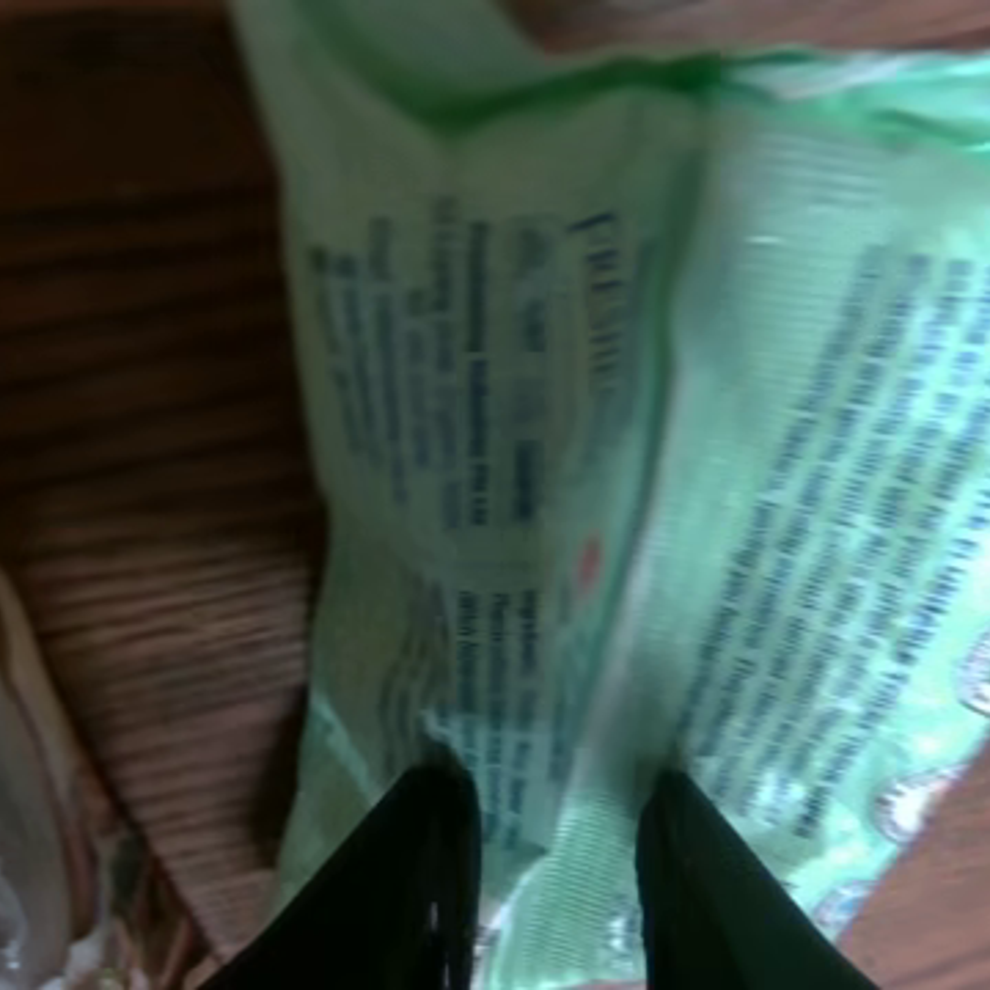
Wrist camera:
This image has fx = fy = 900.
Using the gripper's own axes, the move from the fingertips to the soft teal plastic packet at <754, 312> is 2 cm to the right, 5 cm up and 0 cm forward.
